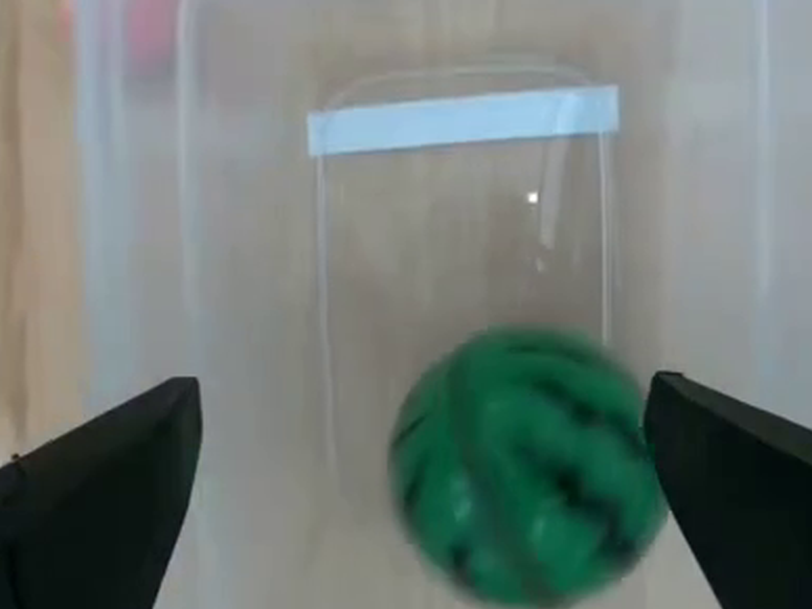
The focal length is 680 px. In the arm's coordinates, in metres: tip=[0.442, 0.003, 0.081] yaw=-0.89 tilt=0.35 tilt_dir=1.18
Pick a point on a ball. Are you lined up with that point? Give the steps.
Ball: pixel (526, 463)
Where the gripper would land: (444, 340)
Error right in the image ≈ 0.019 m
Error up in the image ≈ -0.018 m
Image right, in the arm's axes = (cos(yaw), sin(yaw)) = (cos(-0.89), sin(-0.89)) = (0.629, -0.777)
Image up, in the arm's axes = (-sin(yaw), cos(yaw)) = (0.777, 0.629)
Move = error right · image right + error up · image up = 0.019 · (0.629, -0.777) + (-0.018) · (0.777, 0.629) = (-0.002, -0.026) m
New position = tip + move = (0.442, 0.003) + (-0.002, -0.026) = (0.440, -0.023) m
Distance to move = √((-0.002)² + (-0.026)²) = 0.026 m
Lined up (within 0.02 m)? 0.026 ≥ 0.02, so no
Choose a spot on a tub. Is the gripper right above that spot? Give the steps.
Tub: pixel (208, 158)
Where the gripper would land: (444, 340)
Error right in the image ≈ -0.068 m
Error up in the image ≈ 0.051 m
Image right, in the arm's axes = (cos(yaw), sin(yaw)) = (cos(-0.89), sin(-0.89)) = (0.629, -0.777)
Image up, in the arm's axes = (-sin(yaw), cos(yaw)) = (0.777, 0.629)
Move = error right · image right + error up · image up = -0.068 · (0.629, -0.777) + 0.051 · (0.777, 0.629) = (-0.003, 0.085) m
New position = tip + move = (0.442, 0.003) + (-0.003, 0.085) = (0.439, 0.088) m
Distance to move = √((-0.003)² + 0.085²) = 0.085 m
Lined up (within 0.02 m)? 0.085 ≥ 0.02, so no
